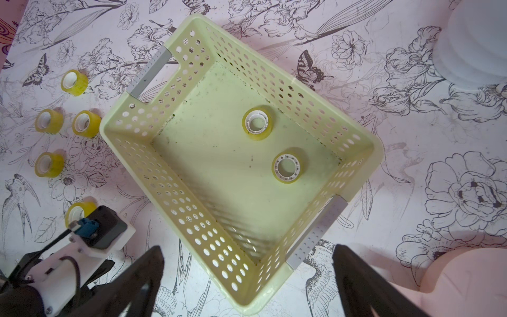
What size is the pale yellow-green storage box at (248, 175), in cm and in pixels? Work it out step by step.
Actual span ~ 29.7 cm
Endpoints: (133, 81), (322, 235)
Span in the image = sqrt((322 - 133)**2 + (235 - 81)**2) = 244 px
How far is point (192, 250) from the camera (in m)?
0.190
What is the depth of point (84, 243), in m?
0.185
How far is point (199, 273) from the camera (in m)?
0.268
